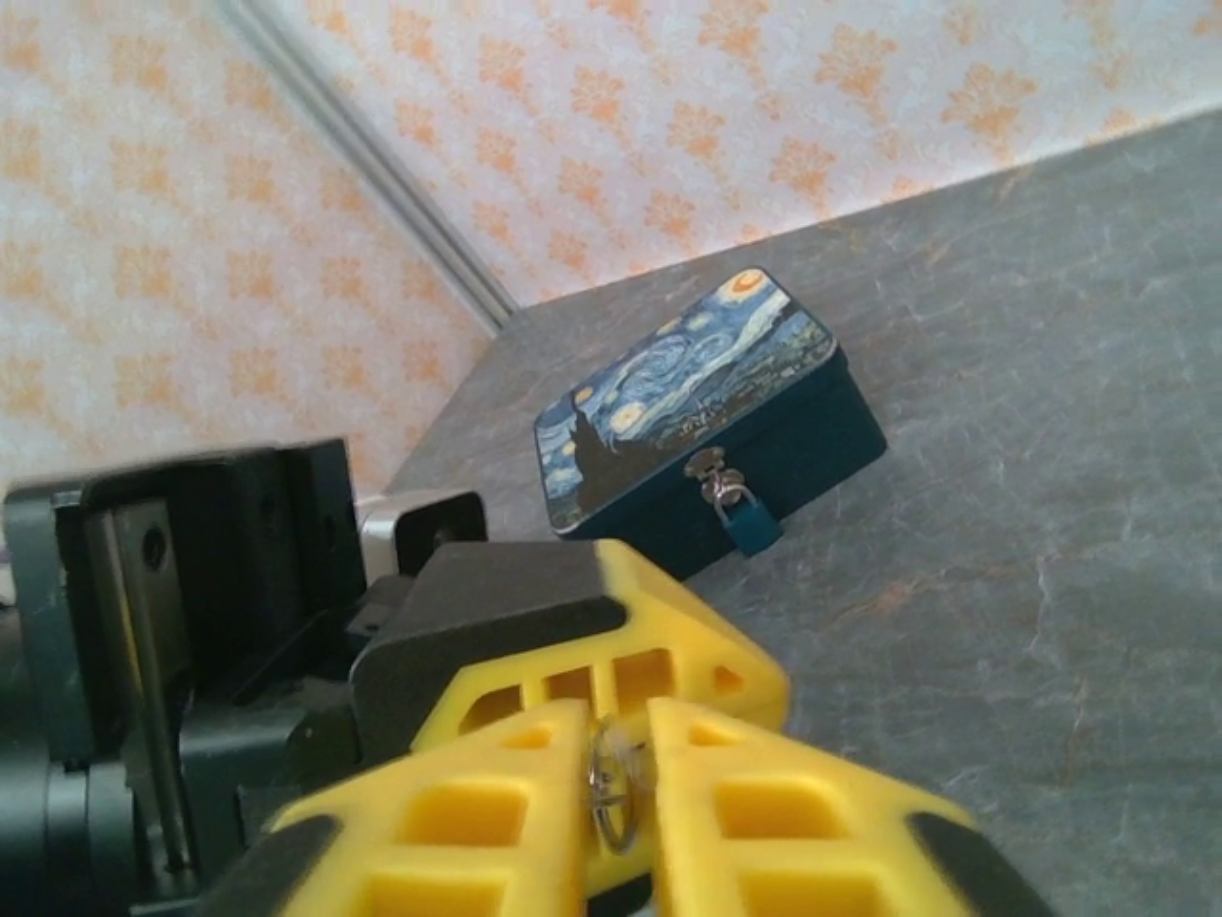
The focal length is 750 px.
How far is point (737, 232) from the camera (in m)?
0.68
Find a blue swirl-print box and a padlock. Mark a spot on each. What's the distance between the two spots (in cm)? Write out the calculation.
Blue swirl-print box: pixel (745, 373), depth ≈ 38.5 cm
Padlock: pixel (749, 524), depth ≈ 39.1 cm
Offset in the image plane ≈ 7.8 cm
Depth offset = 39.1 − 38.5 = 0.6 cm
Straight-line distance = √(offset in the image plane² + depth offset²) = √(7.8² + 0.6²) = 7.8 cm
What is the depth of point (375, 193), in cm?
82.0
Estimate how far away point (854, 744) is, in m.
0.30
